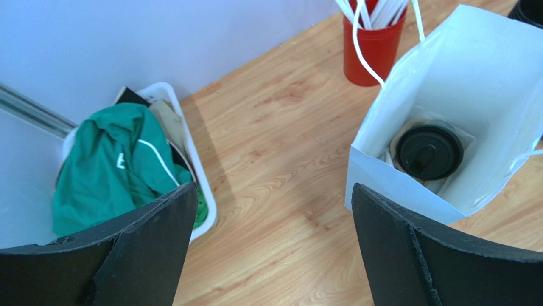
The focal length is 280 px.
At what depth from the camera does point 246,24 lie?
604 mm

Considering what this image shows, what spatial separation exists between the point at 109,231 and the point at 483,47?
1.339 feet

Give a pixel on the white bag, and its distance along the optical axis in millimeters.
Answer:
[459,57], 350 millimeters

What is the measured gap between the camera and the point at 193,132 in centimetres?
64.8

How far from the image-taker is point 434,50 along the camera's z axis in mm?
348

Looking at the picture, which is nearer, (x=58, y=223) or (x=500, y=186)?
(x=500, y=186)

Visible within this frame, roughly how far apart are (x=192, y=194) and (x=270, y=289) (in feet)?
1.328

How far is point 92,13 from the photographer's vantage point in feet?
1.499

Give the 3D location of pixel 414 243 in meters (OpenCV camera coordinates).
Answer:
(0.041, 0.026, 0.081)

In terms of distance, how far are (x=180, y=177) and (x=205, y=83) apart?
0.307m

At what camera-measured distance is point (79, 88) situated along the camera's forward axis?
1.799 ft

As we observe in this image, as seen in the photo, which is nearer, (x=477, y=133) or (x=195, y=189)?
(x=195, y=189)

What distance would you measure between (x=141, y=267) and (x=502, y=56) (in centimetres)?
41.0

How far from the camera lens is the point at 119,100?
53.7cm

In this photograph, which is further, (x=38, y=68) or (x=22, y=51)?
(x=38, y=68)

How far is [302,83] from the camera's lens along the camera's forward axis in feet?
2.078

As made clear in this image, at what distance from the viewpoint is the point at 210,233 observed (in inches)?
21.40

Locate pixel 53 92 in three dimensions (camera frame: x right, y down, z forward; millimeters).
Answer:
(-433, -123, 530)
